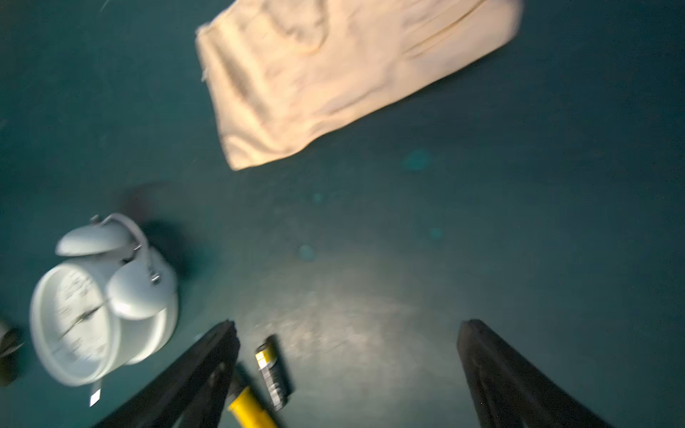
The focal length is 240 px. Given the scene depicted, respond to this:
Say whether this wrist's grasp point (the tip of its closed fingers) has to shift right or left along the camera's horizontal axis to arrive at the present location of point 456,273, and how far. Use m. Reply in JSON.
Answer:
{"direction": "right", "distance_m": 0.084}

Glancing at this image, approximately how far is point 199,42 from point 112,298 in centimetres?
22.0

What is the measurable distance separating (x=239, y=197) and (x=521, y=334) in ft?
0.806

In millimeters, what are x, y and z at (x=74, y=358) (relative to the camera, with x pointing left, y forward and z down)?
(254, 228, 138)

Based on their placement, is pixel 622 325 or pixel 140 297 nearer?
pixel 622 325

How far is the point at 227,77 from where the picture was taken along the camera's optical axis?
20.7 centimetres

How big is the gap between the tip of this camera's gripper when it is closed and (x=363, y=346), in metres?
0.121

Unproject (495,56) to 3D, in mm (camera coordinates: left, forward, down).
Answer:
(-105, 164, -93)

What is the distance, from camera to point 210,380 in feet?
0.269

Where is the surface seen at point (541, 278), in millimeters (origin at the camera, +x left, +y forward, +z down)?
(-135, 163, 47)

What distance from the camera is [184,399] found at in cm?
6.8

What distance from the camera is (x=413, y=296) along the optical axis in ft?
0.610

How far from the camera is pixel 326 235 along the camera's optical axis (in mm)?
203

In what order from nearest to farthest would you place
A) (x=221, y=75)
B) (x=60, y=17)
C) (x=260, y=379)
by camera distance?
(x=221, y=75)
(x=260, y=379)
(x=60, y=17)

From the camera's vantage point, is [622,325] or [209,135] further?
[209,135]

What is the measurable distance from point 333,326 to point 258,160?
0.148 meters

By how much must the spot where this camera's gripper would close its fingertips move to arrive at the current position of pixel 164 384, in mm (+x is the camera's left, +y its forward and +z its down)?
(50, -28, -3)

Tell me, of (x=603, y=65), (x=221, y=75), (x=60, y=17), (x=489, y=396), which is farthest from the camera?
(x=60, y=17)

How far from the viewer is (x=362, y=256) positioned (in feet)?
0.642

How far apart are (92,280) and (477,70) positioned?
348 millimetres

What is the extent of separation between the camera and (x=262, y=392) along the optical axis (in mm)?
228

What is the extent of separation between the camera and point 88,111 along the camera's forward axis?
0.275m

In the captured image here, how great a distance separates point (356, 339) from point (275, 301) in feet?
0.258

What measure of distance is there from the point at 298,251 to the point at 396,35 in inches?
6.84

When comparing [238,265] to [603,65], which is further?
[238,265]

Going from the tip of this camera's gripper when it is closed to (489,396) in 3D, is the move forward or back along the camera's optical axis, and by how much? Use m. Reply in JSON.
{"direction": "back", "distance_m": 0.018}

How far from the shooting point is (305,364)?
214 millimetres
